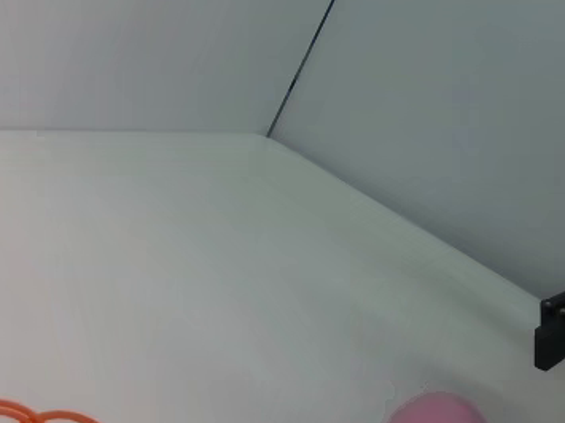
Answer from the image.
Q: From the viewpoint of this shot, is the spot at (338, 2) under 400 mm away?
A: No.
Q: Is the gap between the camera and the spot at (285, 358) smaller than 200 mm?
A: No.
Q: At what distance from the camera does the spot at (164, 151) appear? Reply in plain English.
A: It's roughly 761 mm from the lens.
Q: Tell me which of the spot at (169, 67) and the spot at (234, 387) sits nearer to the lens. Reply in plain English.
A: The spot at (234, 387) is nearer the lens.
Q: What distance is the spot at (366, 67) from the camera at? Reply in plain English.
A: 930 mm, roughly.
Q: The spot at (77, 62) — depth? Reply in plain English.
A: About 676 mm from the camera.
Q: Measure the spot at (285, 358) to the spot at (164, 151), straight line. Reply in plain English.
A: Somewhere around 287 mm.
